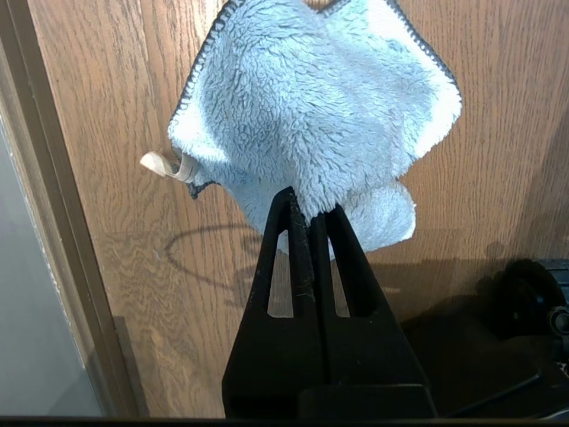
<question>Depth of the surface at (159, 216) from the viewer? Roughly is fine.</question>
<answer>50 cm</answer>
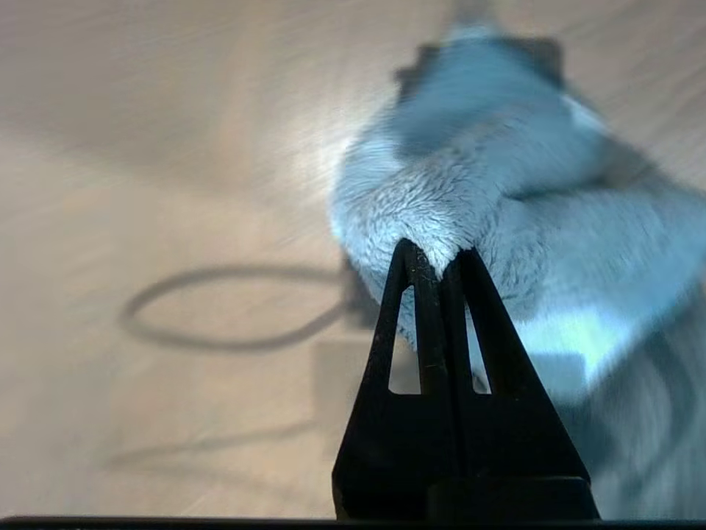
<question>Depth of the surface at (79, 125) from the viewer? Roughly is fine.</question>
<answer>21 cm</answer>
